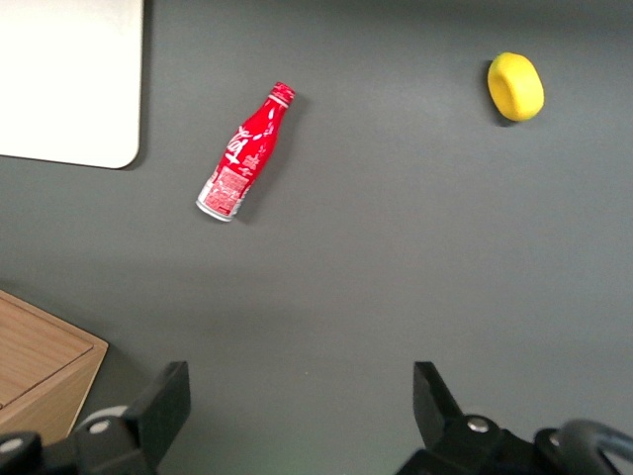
At what distance from the camera does the spot at (301, 69) appear in cm? Number only. 49.8
At what distance from the camera does the spot at (304, 130) appear in cm? Number only. 51.0
At what distance from the camera does the spot at (452, 322) appear in cm? Number only. 54.5
At what distance from the camera does the spot at (614, 96) appear in cm? Number only. 49.1
At what distance from the camera does the spot at (264, 142) appear in cm? Number only. 47.1
At what distance from the camera does the spot at (542, 202) appear in cm? Number only. 51.4
So how far away from us is the spot at (400, 404) in this picture in cm? Number only. 56.8
